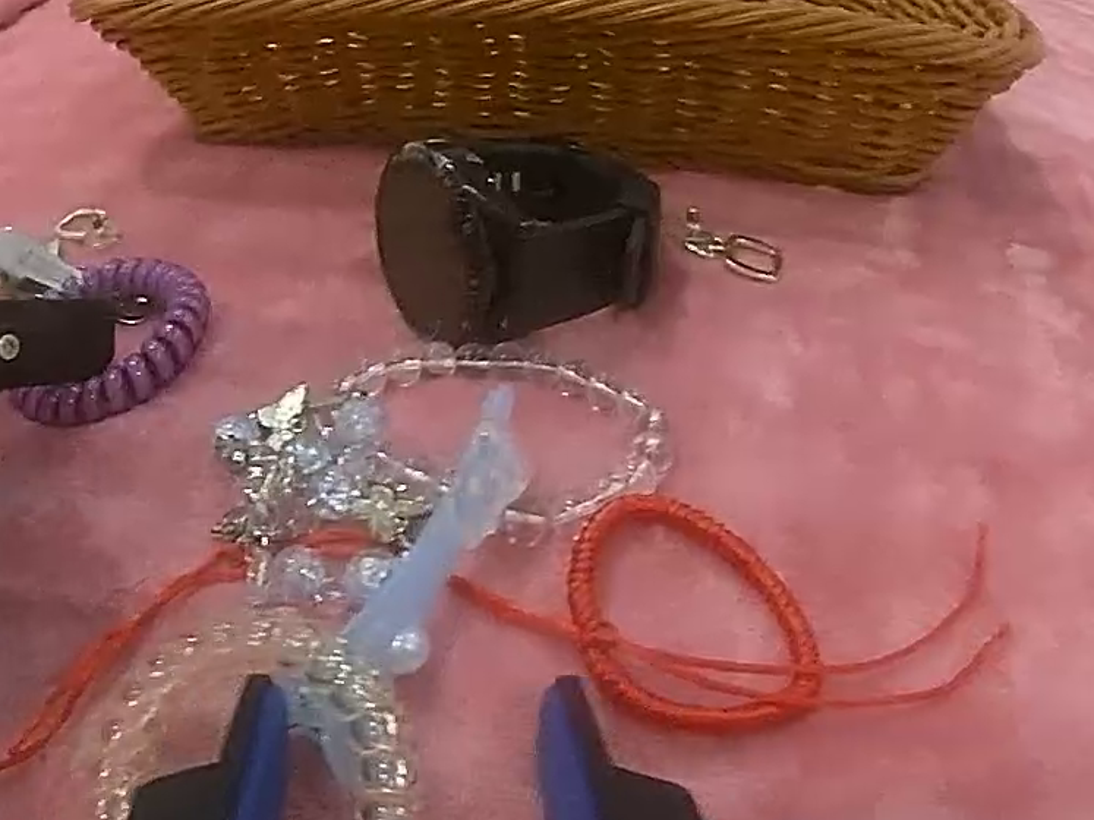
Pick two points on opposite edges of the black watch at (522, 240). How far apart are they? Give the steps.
Physical size ~ 6.3 cm
Opposite edges: (377, 247), (661, 235)
Apparent size = sqrt((661 - 377)**2 + (247 - 235)**2) = 284 px
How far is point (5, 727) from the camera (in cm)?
13.2
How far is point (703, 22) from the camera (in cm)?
18.9
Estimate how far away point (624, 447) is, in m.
0.167
